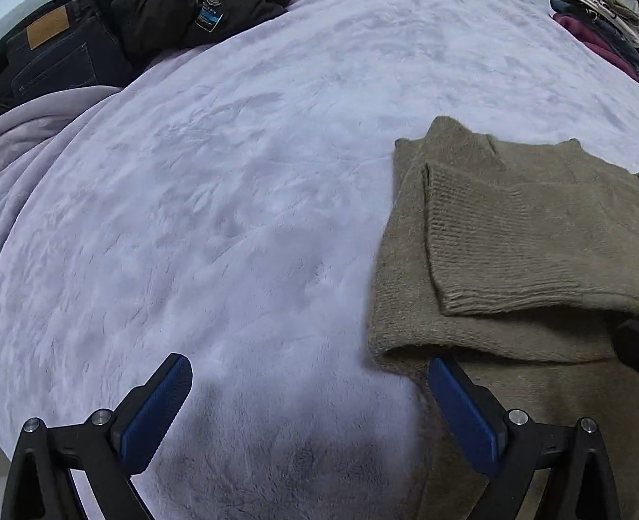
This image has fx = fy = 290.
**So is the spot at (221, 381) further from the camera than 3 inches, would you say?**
yes

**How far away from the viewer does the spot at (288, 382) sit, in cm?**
13.1 centimeters

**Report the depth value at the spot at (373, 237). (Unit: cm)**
16.4 centimeters

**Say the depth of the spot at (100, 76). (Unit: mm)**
318 millimeters

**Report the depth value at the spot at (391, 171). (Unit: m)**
0.186 meters

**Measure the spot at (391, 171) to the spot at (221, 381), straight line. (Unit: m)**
0.168 meters

